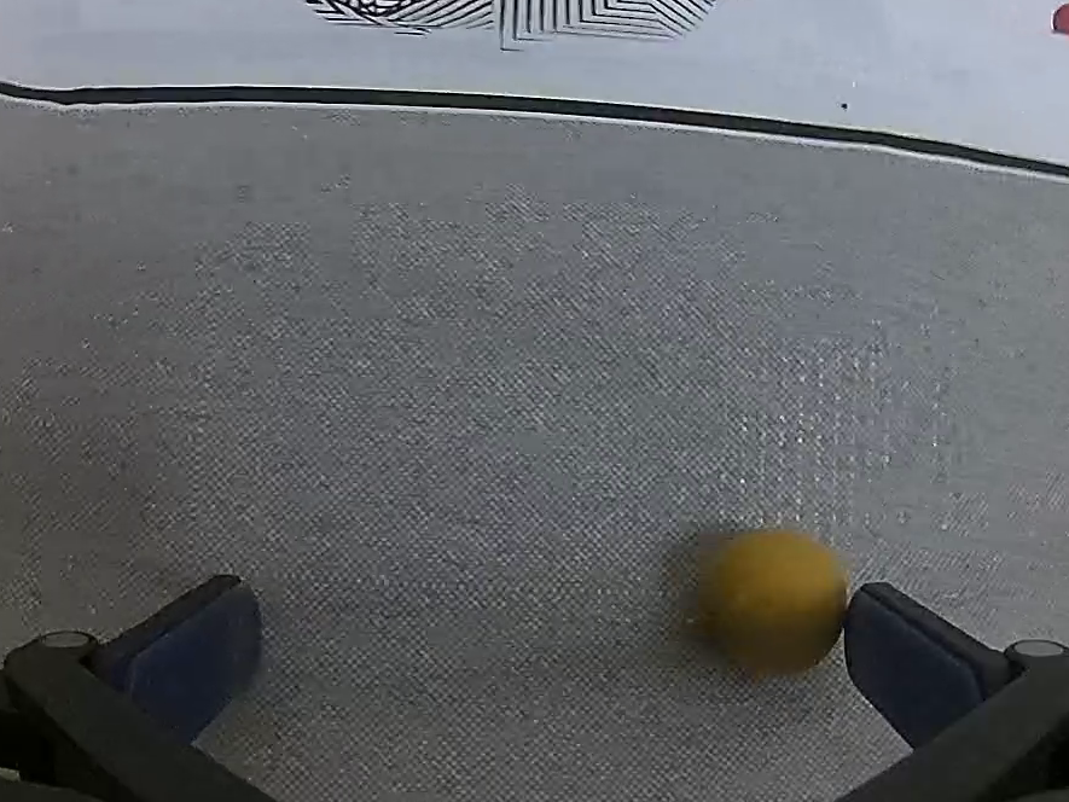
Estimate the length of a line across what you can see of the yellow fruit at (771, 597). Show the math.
Real span ≈ 2.6 cm
Edges: (767, 675), (776, 528)
Span in pixels = √((776 − 767)² + (675 − 528)²) = 147 px
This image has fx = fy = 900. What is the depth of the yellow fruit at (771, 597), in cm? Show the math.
Depth = focal length × real span / span in pixels = 900 × 2.6 / 147 = 15.9 cm
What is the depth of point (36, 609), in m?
0.14
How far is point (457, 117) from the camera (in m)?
0.20
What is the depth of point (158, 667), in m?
0.10
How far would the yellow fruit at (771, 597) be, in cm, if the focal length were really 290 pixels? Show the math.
Depth = focal length × real span / span in pixels = 290 × 2.6 / 147 = 5.1 cm
